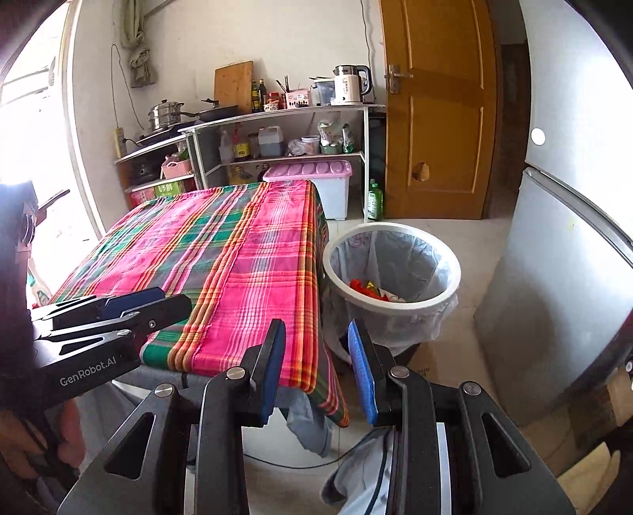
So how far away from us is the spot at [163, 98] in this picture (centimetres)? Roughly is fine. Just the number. 134
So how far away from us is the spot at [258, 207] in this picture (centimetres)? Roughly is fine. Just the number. 50
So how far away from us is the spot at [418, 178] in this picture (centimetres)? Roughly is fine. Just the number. 135
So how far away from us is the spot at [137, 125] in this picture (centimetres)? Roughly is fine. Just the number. 132
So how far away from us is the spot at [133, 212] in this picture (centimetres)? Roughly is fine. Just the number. 60
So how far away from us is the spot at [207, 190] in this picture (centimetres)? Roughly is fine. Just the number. 65
